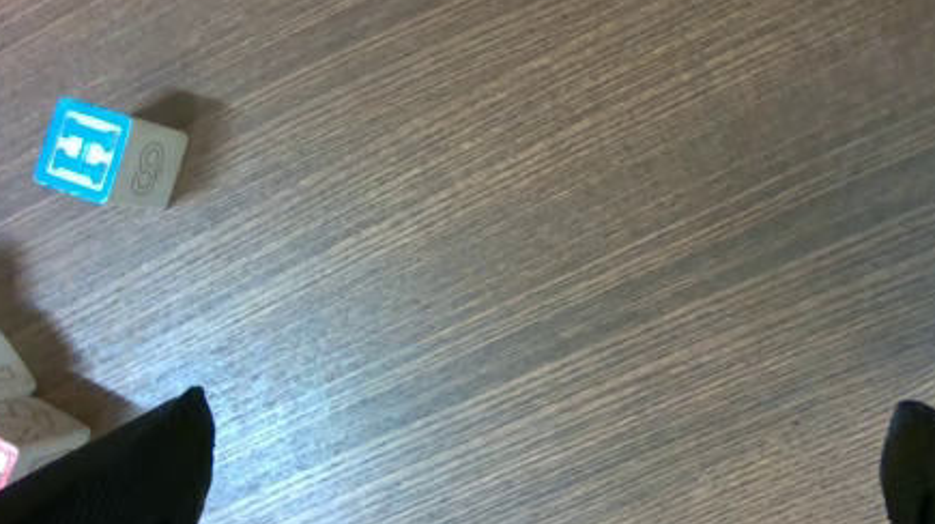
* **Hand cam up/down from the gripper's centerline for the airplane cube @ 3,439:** down
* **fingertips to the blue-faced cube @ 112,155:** 200 millimeters
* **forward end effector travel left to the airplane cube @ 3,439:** 95 millimeters
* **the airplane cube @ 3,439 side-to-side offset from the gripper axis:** left: 177 millimeters
